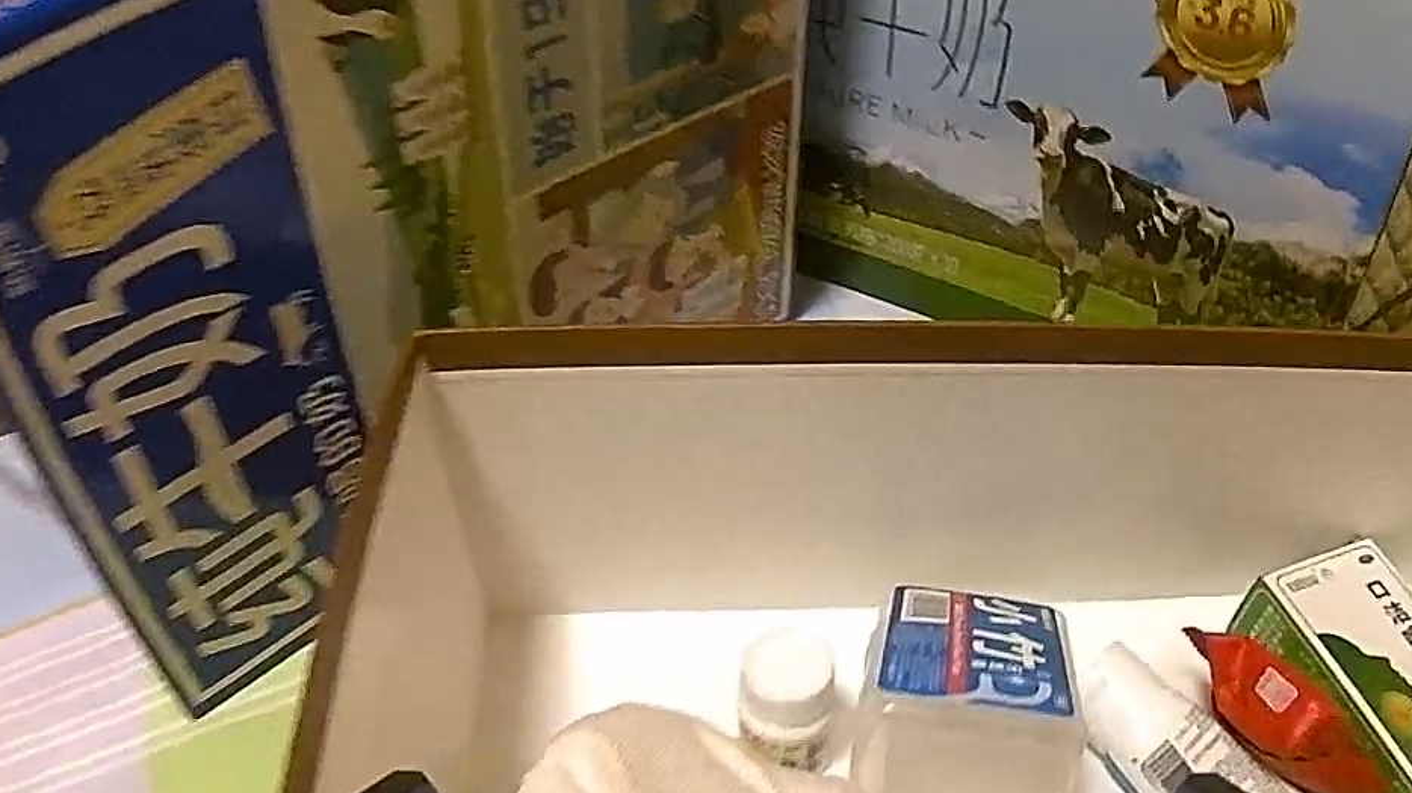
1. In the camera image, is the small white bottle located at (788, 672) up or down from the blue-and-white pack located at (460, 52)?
Down
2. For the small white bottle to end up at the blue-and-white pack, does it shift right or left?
Left
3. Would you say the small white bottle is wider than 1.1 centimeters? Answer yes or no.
Yes
